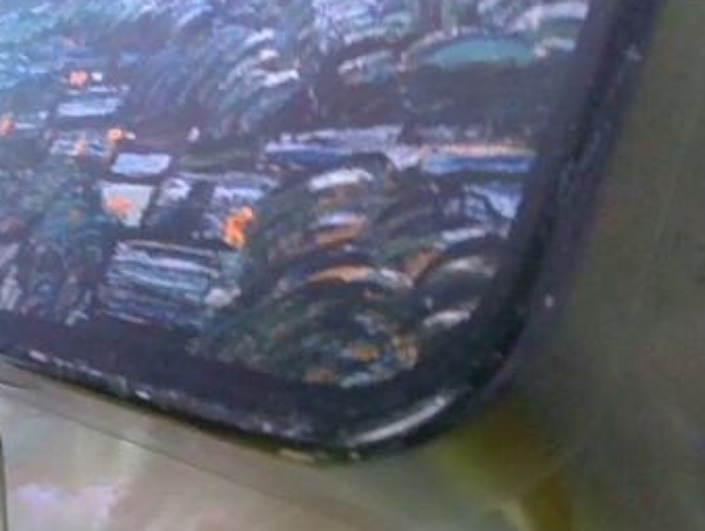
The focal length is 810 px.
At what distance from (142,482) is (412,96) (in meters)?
0.141

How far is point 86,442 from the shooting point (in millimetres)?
196

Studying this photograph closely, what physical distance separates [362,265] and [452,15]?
0.023m

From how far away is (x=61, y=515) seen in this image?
0.614ft

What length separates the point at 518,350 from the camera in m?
0.051

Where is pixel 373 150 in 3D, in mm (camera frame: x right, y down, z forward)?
(2, -9, 63)

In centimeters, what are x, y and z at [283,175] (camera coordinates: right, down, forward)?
(-0.6, -0.7, 6.7)

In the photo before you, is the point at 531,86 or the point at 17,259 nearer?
the point at 531,86

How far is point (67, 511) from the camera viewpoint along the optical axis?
0.187m

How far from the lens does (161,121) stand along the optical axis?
3.20 inches

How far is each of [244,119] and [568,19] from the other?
0.096 feet

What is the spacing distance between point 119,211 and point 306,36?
0.024 m

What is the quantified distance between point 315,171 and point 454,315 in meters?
0.020

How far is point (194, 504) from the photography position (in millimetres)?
168

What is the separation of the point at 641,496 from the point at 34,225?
0.225 ft

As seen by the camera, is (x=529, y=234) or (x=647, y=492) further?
(x=647, y=492)

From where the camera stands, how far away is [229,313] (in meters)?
0.062

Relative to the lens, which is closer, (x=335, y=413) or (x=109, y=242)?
(x=335, y=413)

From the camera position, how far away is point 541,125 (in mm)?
56

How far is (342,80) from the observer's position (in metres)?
0.070

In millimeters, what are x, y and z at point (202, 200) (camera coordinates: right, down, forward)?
(-13, -6, 71)
